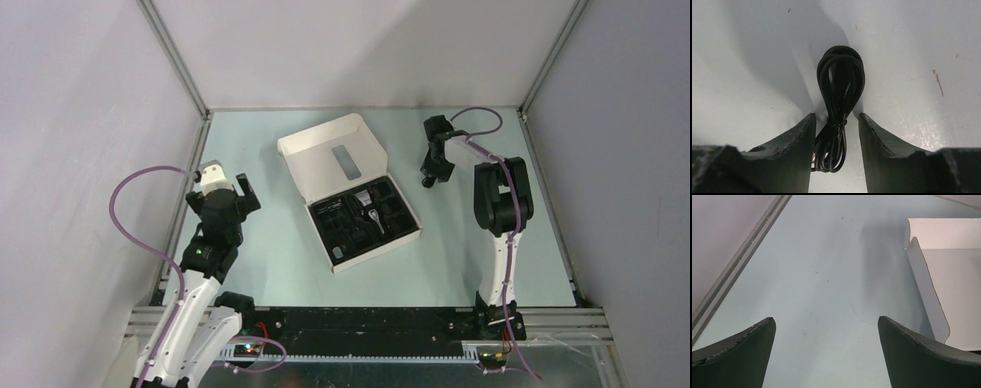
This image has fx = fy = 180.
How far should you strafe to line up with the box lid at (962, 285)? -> Roughly 25.0 cm to the right for the box lid at (962, 285).
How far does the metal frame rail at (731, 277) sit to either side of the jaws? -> It comes to 20.8 cm to the left.
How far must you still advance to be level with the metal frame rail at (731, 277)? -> The metal frame rail at (731, 277): 21.0 cm.
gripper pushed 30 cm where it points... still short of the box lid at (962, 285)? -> no
